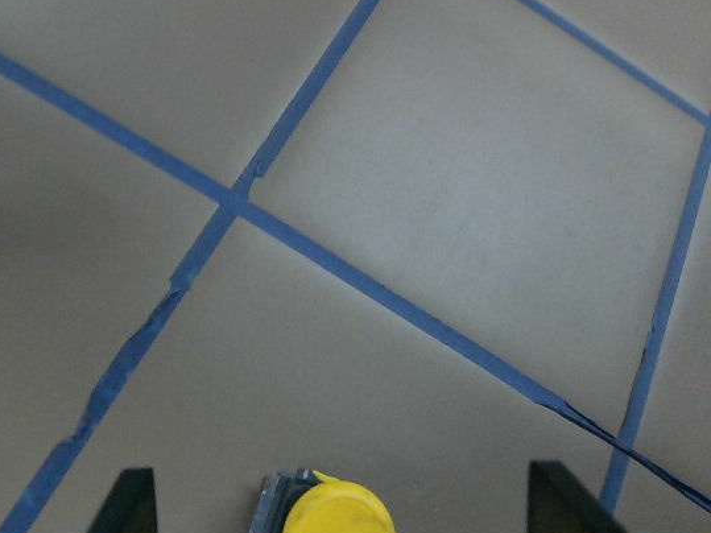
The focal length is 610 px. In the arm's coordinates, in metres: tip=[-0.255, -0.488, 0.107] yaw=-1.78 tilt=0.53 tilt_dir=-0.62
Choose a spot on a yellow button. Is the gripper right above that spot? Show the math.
Yellow button: at (339, 528)
Where the gripper would land: (266, 492)
Error right in the image ≈ 0.016 m
Error up in the image ≈ -0.013 m
Image right, in the arm's axes = (cos(yaw), sin(yaw)) = (cos(-1.78), sin(-1.78)) = (-0.208, -0.978)
Image up, in the arm's axes = (-sin(yaw), cos(yaw)) = (0.978, -0.208)
Move = error right · image right + error up · image up = 0.016 · (-0.208, -0.978) + (-0.013) · (0.978, -0.208) = (-0.016, -0.013) m
New position = tip + move = (-0.255, -0.488) + (-0.016, -0.013) = (-0.271, -0.501) m
Length of the move = √((-0.016)² + (-0.013)²) = 0.021 m
Lined up (within 0.02 m)? 0.021 ≥ 0.02, so no
